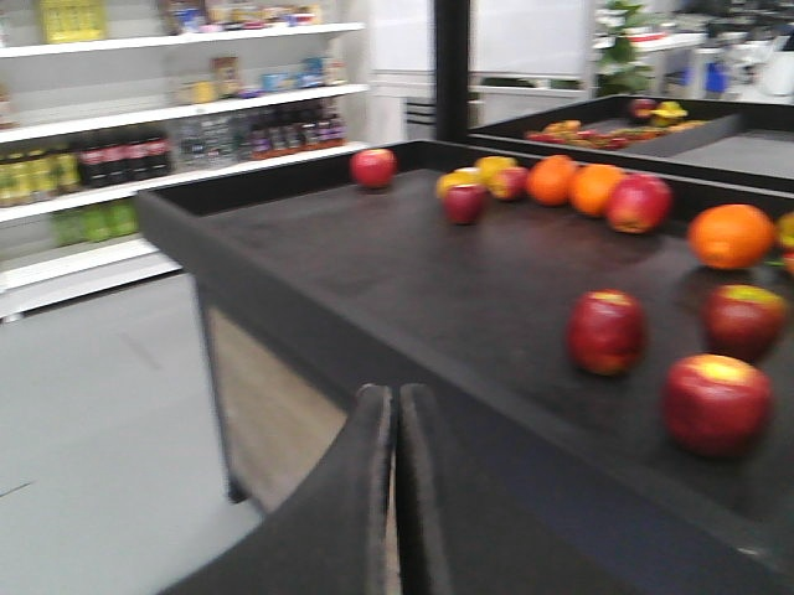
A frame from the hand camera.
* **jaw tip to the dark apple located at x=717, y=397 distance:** 42.6 cm
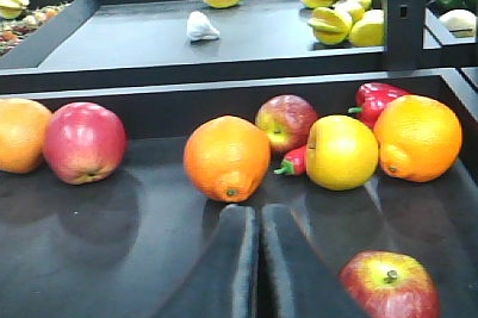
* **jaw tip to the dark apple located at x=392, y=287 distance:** 30.8 cm
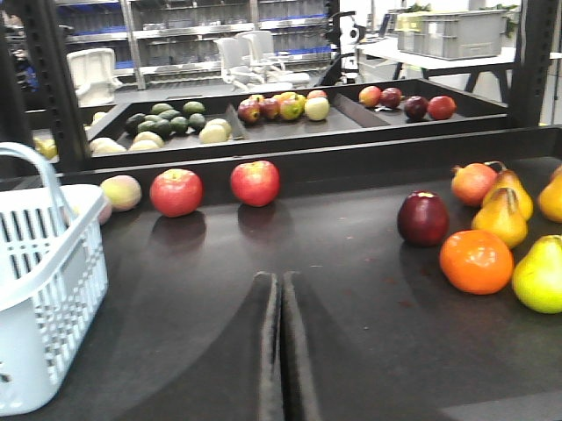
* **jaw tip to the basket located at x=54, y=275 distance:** 39.6 cm
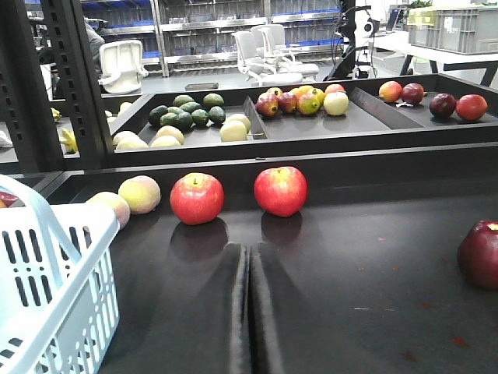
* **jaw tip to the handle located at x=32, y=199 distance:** 24.7 cm
